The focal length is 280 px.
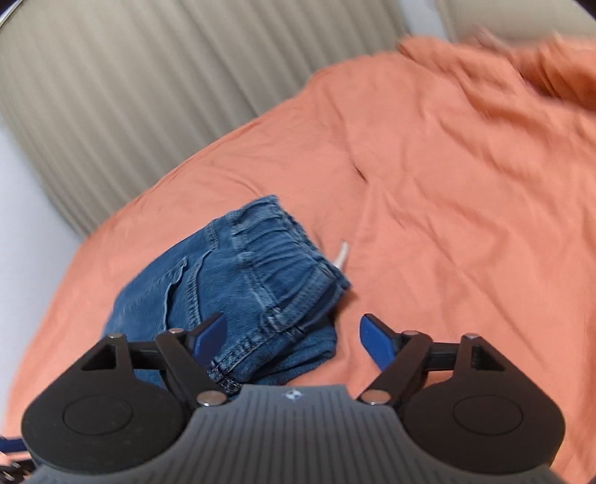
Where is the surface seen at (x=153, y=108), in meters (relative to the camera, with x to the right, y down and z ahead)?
(-0.824, -0.769, 1.289)

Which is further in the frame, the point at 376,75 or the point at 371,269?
the point at 376,75

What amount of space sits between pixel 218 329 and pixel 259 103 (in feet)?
5.11

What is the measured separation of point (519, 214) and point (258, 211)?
9.35 inches

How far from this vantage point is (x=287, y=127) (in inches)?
25.90

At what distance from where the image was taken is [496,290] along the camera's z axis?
0.15 m

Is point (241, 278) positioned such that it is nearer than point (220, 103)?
Yes

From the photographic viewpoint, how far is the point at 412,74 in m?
0.53

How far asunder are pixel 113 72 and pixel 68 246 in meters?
1.18

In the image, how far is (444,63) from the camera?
19.22 inches

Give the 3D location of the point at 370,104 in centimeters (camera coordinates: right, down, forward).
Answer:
(14.4, -28.1, 49.9)

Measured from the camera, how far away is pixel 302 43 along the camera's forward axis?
1297 millimetres

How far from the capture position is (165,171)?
1502mm

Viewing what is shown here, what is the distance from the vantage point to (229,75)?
4.295ft

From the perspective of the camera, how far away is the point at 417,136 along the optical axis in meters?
0.36

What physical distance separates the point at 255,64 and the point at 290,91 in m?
0.26

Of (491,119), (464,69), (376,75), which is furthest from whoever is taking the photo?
(376,75)

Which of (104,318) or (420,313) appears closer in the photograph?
(420,313)

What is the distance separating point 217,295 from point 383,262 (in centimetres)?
13.4

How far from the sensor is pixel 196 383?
0.06 metres

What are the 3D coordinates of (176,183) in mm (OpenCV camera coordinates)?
(-357, -176, 748)

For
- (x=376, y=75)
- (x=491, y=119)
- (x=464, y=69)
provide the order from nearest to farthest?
(x=491, y=119) < (x=464, y=69) < (x=376, y=75)

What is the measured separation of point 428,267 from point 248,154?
1.735ft
